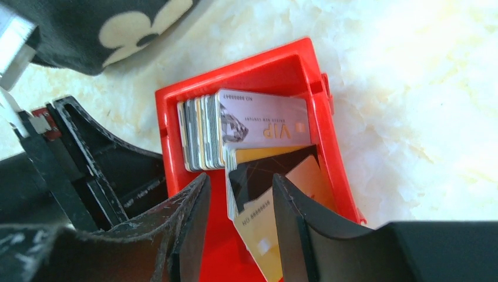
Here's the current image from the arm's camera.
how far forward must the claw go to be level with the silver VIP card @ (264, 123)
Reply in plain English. Around 2.1 in forward.
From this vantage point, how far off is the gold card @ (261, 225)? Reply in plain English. Its depth is about 6.4 in.
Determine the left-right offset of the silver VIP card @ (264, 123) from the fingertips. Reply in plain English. Around 0.6 in right.
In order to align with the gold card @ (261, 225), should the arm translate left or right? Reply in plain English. Hmm, right.
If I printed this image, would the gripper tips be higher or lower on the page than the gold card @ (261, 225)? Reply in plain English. In the image, the gripper tips appear higher than the gold card @ (261, 225).
